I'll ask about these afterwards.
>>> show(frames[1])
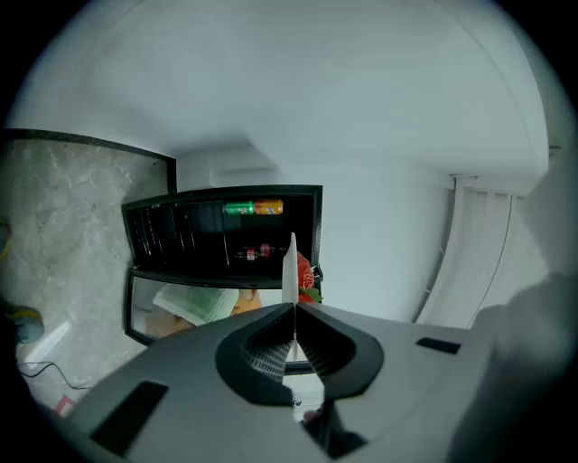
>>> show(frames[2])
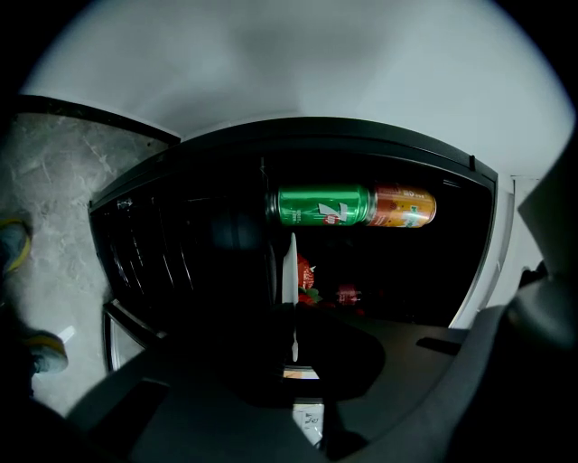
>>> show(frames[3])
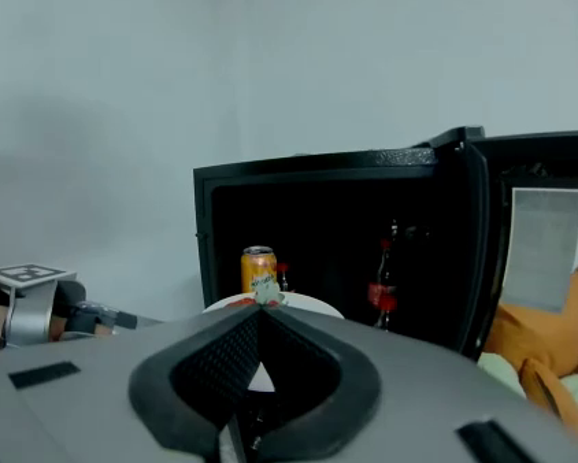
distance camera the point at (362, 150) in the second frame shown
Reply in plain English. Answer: It's 9.4 centimetres away.
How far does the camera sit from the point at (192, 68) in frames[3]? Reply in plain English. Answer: The camera is 59.3 centimetres from the point at (192, 68) in frames[3].
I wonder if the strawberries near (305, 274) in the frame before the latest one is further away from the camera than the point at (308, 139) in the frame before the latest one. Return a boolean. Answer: true
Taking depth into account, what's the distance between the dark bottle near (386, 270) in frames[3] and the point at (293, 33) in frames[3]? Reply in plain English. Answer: Around 85.5 centimetres, point to point.
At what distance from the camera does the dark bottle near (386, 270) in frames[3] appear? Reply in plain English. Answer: Approximately 35.9 centimetres.
